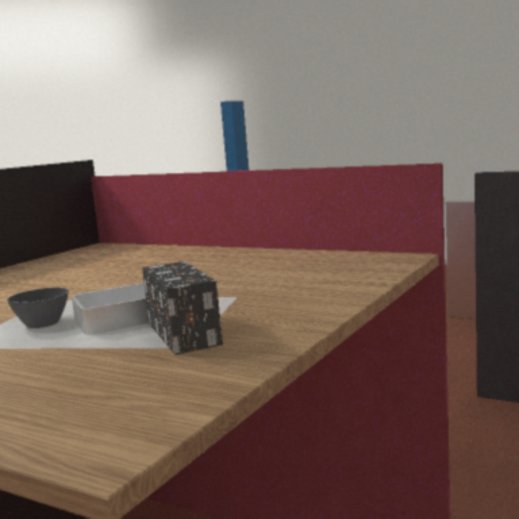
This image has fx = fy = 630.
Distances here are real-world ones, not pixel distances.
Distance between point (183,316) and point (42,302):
13.0 in
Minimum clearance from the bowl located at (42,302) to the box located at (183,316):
6.5 in
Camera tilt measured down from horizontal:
11°
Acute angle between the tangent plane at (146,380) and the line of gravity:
90°
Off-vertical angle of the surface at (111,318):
0°
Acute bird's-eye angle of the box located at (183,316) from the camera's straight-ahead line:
21°
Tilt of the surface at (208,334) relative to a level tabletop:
90°
